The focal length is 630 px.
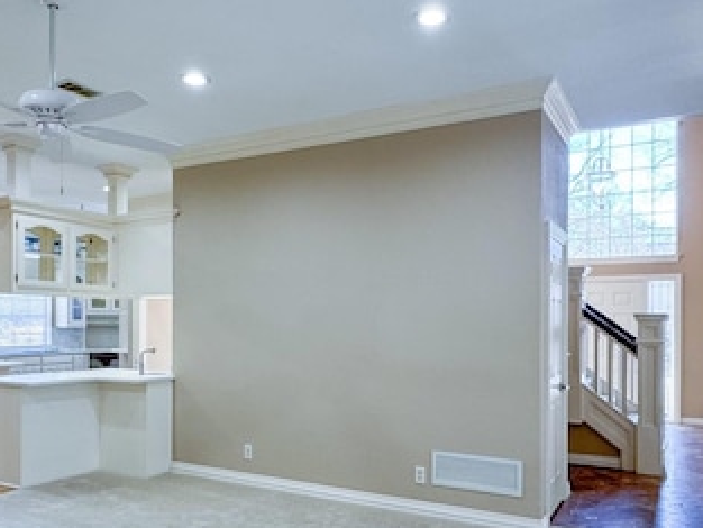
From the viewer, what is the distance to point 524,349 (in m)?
4.04

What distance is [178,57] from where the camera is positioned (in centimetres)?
378

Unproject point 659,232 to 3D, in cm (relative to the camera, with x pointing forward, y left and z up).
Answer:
(901, -436, 40)

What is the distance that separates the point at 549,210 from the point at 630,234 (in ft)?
18.4

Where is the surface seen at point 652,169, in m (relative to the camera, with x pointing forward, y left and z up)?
(9.16, -4.29, 1.30)

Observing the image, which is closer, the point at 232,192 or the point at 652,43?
the point at 652,43

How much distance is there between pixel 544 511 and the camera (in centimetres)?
395

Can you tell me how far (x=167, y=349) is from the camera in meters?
7.42

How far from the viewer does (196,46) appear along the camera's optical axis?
3.63 m

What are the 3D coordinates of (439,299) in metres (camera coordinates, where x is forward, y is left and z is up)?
(4.37, -0.61, -0.27)

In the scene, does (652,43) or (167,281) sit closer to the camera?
(652,43)

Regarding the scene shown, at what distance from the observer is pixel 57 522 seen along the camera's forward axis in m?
3.95

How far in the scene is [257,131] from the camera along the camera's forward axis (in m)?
5.14

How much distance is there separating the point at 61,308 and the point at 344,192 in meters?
5.62

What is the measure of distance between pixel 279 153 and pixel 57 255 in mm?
2539

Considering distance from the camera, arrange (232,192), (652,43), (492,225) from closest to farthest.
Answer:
(652,43)
(492,225)
(232,192)

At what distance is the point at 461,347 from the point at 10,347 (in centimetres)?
647

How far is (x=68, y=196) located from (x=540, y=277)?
5972mm

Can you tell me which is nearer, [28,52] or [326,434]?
[28,52]

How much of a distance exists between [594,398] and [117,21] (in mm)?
4967

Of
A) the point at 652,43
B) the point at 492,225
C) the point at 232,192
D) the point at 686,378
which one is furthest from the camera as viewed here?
the point at 686,378

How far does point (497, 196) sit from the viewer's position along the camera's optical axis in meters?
4.23

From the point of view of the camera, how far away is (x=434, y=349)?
436 centimetres
